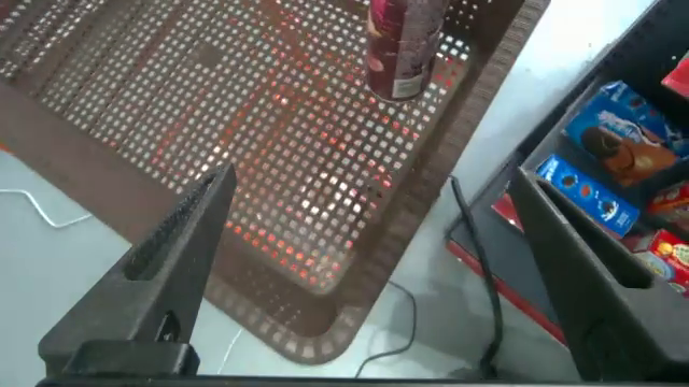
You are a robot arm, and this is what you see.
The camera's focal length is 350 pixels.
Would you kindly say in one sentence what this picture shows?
It shows a gripper's view of a brown perforated basket with a dark red can-like container in it, next to a dark bin of colourful packages.
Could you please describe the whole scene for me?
A brown plastic basket with a perforated bottom sits on a pale surface, with a dark reddish cylindrical container standing inside it. To the right is a dark bin holding several colourful packages, mostly blue and red. Two dark gripper fingers reach in from the bottom of the view, and some thin cables lie on the surface.
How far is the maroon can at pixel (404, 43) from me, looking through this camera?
Approximately 25.6 centimetres
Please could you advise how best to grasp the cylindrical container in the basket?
Gently grip it around its sides.
